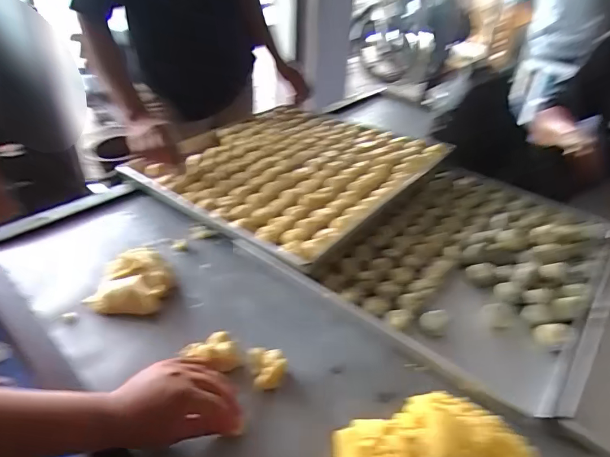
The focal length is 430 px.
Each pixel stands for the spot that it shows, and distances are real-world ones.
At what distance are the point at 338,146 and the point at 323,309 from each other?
426 millimetres

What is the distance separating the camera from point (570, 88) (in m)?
1.138

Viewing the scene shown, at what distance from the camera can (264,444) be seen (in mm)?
486

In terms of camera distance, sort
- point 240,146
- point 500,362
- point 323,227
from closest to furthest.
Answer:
1. point 500,362
2. point 323,227
3. point 240,146

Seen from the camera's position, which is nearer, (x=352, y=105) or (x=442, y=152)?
(x=442, y=152)

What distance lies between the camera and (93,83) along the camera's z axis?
2529 millimetres

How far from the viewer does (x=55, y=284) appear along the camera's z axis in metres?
0.842

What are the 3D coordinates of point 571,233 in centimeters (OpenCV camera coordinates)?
(46.7, 0.8, 76.1)

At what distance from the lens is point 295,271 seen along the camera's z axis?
26.42 inches

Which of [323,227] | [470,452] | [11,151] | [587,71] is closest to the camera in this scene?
[470,452]

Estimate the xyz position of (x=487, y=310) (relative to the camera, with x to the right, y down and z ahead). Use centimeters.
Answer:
(26.9, 12.0, 64.1)

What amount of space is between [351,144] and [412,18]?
0.797 metres

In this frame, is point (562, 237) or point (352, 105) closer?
point (562, 237)

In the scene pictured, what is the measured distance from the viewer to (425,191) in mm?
854

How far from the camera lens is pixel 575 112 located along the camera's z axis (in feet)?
3.886

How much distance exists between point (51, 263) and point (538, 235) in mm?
905

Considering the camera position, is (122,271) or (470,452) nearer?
(470,452)

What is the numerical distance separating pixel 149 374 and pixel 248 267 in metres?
0.266

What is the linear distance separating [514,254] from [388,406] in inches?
14.28

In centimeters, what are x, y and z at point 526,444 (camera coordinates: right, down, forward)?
(23.7, 23.1, 46.4)

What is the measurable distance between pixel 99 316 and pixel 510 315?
59.3 centimetres

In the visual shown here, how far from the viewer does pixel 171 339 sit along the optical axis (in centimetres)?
61.6

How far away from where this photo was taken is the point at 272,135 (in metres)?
0.995
